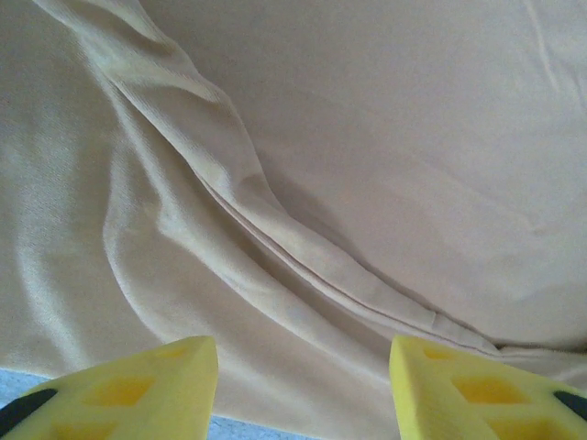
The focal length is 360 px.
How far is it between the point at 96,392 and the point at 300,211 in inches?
3.36

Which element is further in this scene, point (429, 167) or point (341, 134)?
point (429, 167)

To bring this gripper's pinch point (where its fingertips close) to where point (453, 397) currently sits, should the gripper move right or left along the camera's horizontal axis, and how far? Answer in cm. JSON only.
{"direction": "right", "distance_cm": 2.6}

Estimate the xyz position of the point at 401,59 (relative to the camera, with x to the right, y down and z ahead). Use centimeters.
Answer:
(3.6, -5.7, 12.5)

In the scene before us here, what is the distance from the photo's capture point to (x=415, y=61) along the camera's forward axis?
128 mm

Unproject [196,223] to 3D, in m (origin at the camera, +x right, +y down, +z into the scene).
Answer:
(-0.034, 0.001, 0.121)

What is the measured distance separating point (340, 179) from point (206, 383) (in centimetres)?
8.3

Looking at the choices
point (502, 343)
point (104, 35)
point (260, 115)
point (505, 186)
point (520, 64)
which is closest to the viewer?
point (104, 35)

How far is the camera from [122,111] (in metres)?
0.101

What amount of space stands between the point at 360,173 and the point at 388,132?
0.018 meters

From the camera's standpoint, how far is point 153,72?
0.099m

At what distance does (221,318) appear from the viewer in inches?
5.49

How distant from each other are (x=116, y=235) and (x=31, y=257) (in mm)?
24

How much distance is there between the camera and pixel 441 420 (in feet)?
0.203

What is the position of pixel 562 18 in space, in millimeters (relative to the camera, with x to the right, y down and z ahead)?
(107, -82, 144)

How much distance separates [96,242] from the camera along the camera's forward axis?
0.367 ft

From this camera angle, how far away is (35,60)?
0.294 ft

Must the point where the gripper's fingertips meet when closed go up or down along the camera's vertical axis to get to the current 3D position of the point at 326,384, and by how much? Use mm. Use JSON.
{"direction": "down", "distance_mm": 46}

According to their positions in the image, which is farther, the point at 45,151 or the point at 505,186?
the point at 505,186

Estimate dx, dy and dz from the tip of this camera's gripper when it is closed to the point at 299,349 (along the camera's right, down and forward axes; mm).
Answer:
(-1, 23, 68)

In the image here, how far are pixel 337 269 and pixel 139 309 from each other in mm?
76

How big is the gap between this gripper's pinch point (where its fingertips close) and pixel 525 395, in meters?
0.049

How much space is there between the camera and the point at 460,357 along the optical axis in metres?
0.076

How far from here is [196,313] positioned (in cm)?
13.5

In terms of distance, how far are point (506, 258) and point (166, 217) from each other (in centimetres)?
17.1

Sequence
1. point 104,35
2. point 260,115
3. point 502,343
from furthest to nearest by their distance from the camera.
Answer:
1. point 502,343
2. point 260,115
3. point 104,35
